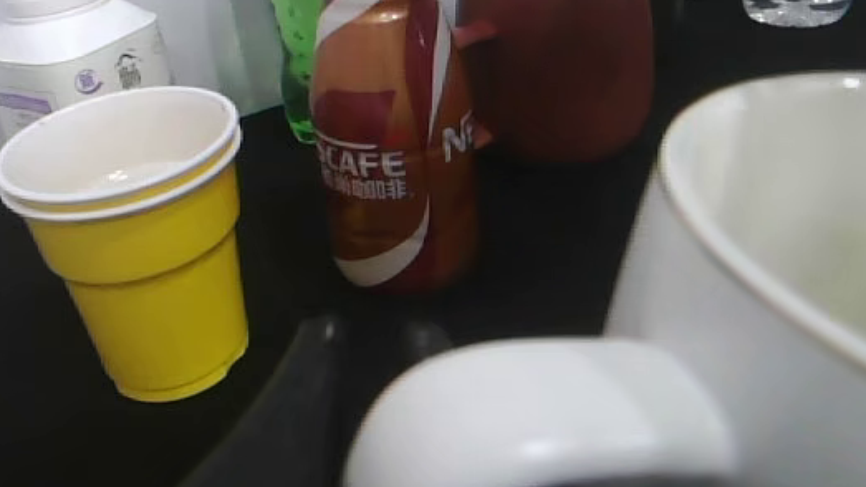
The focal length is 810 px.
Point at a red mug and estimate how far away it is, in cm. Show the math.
Pixel: (550, 40)
Edge pixels: (471, 49), (653, 49)
Size in pixels = 653 − 471 = 182 px
Real size ≈ 7.8 cm
Distance = focal length × real size ÷ size in pixels = 810 × 7.8 ÷ 182 = 34.7 cm
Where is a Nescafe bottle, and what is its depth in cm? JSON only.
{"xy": [384, 106], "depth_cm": 25.6}
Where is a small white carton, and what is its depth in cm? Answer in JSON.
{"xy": [72, 40], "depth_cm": 29.2}
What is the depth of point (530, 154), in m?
0.353
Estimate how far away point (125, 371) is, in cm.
25.3
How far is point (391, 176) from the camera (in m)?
0.263
